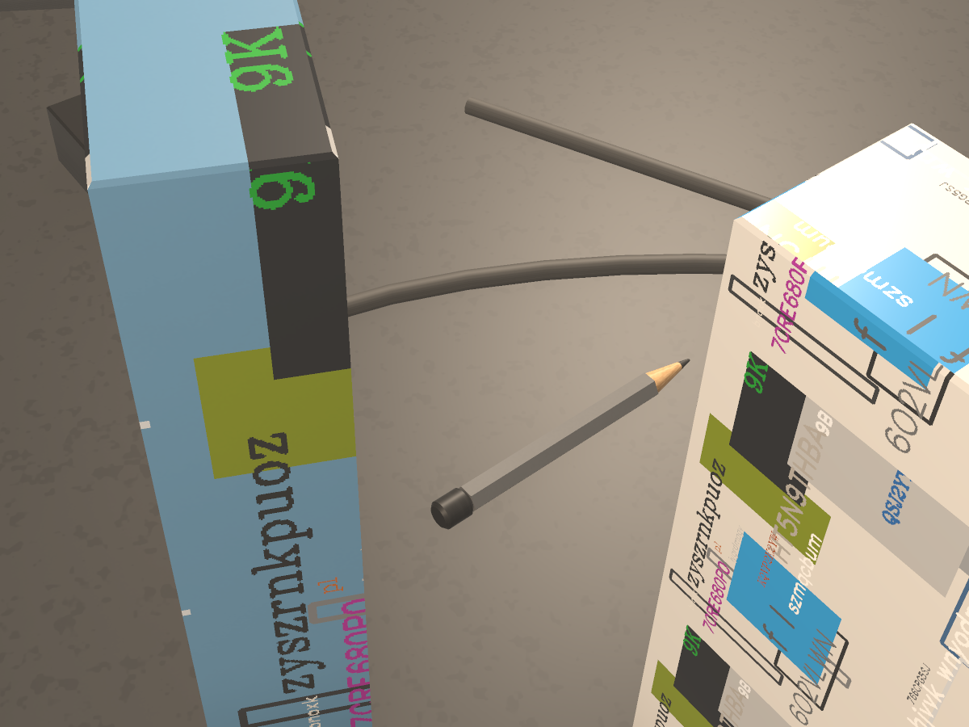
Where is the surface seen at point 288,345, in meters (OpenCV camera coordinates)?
(-0.033, -0.003, 0.241)

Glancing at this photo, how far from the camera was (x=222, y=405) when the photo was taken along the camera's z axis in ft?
0.81

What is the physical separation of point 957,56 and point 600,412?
241mm

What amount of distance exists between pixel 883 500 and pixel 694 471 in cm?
4.6

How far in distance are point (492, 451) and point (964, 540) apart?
204 millimetres

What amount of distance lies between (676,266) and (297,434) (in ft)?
0.72

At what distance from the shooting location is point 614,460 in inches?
15.78

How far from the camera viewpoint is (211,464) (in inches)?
10.17

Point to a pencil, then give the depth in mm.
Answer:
[550,447], 393 mm

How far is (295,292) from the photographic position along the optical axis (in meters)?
0.23

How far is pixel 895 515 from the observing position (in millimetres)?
220

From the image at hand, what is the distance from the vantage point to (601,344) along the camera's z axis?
43.2 centimetres

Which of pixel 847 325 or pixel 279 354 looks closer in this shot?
pixel 847 325

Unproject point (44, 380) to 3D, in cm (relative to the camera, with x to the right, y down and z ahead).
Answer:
(-12.8, 0.5, 41.6)

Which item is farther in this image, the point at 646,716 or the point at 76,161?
the point at 76,161

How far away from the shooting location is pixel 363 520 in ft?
1.26

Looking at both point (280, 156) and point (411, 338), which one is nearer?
point (280, 156)

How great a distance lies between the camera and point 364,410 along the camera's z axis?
41.1cm
